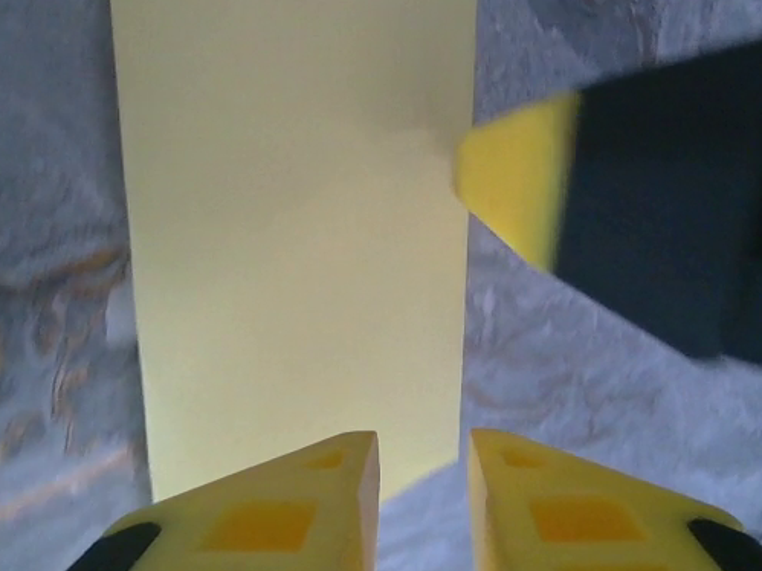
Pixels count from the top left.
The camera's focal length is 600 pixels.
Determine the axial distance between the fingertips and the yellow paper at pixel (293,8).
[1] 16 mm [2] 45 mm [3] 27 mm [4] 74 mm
[4]

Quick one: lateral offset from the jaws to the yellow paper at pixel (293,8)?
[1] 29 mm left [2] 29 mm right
[1]

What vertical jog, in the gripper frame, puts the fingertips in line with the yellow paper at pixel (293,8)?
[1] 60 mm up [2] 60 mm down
[1]

